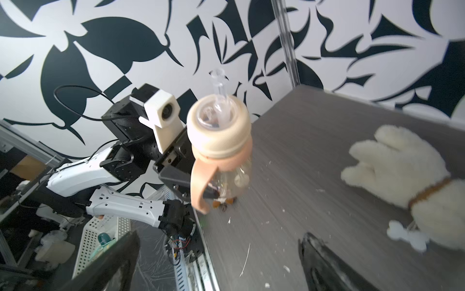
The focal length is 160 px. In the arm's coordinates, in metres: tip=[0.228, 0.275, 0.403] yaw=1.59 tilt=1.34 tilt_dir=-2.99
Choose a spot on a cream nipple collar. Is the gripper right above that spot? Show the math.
Cream nipple collar: pixel (218, 135)
Where the gripper would land: below the picture
Error right in the picture ≈ 0.007 m
Error up in the picture ≈ 0.059 m
Picture right, in the arm's axes = (cos(yaw), sin(yaw)) = (cos(1.59), sin(1.59)) = (-0.019, 1.000)
Picture up, in the arm's axes = (-sin(yaw), cos(yaw)) = (-1.000, -0.019)
Move = error right × picture right + error up × picture up = 0.007 × (-0.019, 1.000) + 0.059 × (-1.000, -0.019) = (-0.059, 0.006) m
New position = tip + move = (0.228, 0.275) + (-0.059, 0.006) = (0.169, 0.281) m
Distance to move = √((-0.059)² + 0.006²) = 0.059 m
Lined up (within 0.02 m)? 0.059 ≥ 0.02, so no
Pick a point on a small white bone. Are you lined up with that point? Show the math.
Small white bone: pixel (407, 236)
Where the gripper would land: below the picture
Error right in the picture ≈ 0.207 m
Error up in the picture ≈ 0.098 m
Picture right, in the arm's axes = (cos(yaw), sin(yaw)) = (cos(1.59), sin(1.59)) = (-0.019, 1.000)
Picture up, in the arm's axes = (-sin(yaw), cos(yaw)) = (-1.000, -0.019)
Move = error right × picture right + error up × picture up = 0.207 × (-0.019, 1.000) + 0.098 × (-1.000, -0.019) = (-0.102, 0.205) m
New position = tip + move = (0.228, 0.275) + (-0.102, 0.205) = (0.126, 0.480) m
Distance to move = √((-0.102)² + 0.205²) = 0.229 m
Lined up (within 0.02 m)? 0.229 ≥ 0.02, so no
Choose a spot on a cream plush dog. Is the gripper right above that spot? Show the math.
Cream plush dog: pixel (402, 171)
Where the gripper would land: below the picture
Error right in the picture ≈ 0.230 m
Error up in the picture ≈ 0.167 m
Picture right, in the arm's axes = (cos(yaw), sin(yaw)) = (cos(1.59), sin(1.59)) = (-0.019, 1.000)
Picture up, in the arm's axes = (-sin(yaw), cos(yaw)) = (-1.000, -0.019)
Move = error right × picture right + error up × picture up = 0.230 × (-0.019, 1.000) + 0.167 × (-1.000, -0.019) = (-0.171, 0.227) m
New position = tip + move = (0.228, 0.275) + (-0.171, 0.227) = (0.057, 0.502) m
Distance to move = √((-0.171)² + 0.227²) = 0.284 m
Lined up (within 0.02 m)? 0.284 ≥ 0.02, so no
